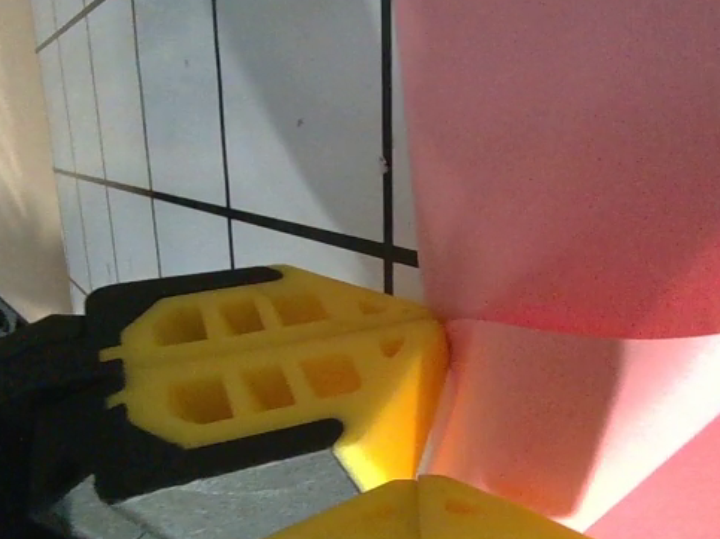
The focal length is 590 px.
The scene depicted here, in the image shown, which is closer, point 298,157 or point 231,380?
point 231,380

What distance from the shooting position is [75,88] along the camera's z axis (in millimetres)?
424

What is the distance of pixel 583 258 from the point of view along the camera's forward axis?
98 millimetres

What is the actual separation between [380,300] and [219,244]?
12.7cm

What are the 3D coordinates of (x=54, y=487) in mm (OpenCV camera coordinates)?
(-48, 34, 94)

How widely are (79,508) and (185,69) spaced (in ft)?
0.625

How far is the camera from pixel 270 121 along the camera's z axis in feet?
0.612

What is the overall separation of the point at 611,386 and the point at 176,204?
0.226m

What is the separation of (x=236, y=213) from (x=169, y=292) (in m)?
0.098

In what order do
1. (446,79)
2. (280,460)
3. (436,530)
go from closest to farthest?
1. (436,530)
2. (280,460)
3. (446,79)

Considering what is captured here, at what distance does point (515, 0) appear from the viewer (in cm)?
10.3

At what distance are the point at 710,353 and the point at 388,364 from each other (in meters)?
0.055

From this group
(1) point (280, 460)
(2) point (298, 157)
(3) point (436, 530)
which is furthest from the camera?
(2) point (298, 157)

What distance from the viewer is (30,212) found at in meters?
0.613

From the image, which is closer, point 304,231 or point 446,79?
point 446,79

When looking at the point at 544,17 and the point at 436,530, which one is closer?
the point at 436,530

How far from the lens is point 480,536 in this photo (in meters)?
0.069

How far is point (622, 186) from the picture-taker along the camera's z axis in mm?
90

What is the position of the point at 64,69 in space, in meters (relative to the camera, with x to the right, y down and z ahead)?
(-0.212, -0.144, 0.444)

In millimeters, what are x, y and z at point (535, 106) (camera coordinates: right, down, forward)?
(31, -28, 102)

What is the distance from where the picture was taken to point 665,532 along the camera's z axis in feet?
0.297

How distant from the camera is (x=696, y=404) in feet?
0.270

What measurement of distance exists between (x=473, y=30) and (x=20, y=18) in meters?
0.614
